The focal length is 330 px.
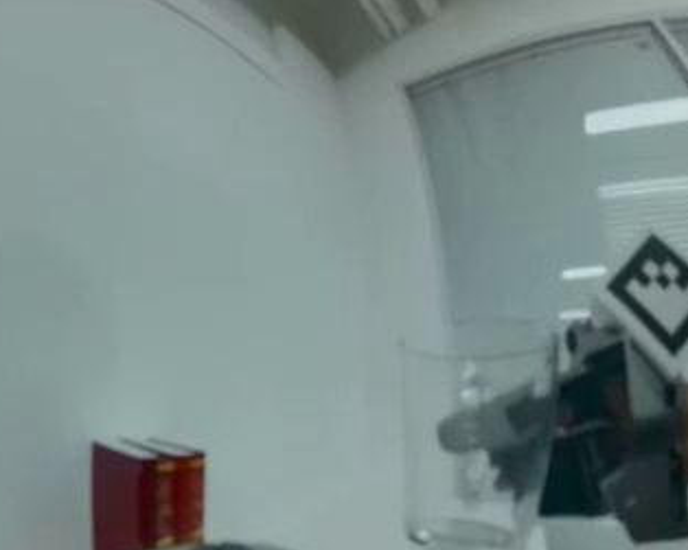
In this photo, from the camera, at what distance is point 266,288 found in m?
0.791

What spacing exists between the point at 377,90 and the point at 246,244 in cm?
115.5

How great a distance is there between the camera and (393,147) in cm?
143.0

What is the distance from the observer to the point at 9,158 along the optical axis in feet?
1.133

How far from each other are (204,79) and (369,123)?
84.4 centimetres

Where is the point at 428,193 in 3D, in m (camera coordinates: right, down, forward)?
(0.305, -0.293, 1.300)

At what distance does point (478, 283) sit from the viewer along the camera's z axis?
113.1cm

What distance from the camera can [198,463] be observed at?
1.075ft

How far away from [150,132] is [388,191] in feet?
3.078

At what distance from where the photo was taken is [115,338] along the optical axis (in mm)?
423

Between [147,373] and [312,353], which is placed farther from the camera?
[312,353]

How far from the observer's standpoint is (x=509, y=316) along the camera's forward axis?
105.9 cm

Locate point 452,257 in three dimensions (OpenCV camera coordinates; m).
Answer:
(0.361, -0.065, 1.196)

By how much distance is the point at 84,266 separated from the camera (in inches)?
16.21

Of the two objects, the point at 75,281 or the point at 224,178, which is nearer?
the point at 75,281

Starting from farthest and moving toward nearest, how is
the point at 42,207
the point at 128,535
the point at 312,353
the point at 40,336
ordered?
the point at 312,353 → the point at 42,207 → the point at 40,336 → the point at 128,535

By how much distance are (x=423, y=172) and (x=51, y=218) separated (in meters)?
1.217

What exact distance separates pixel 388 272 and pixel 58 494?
1176mm

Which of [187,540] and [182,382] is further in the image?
[182,382]

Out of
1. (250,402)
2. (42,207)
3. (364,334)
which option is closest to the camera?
(42,207)

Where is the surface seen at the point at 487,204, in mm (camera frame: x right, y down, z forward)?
(481, -243, 1198)

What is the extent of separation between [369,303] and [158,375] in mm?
883

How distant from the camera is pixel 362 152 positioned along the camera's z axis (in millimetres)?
1489
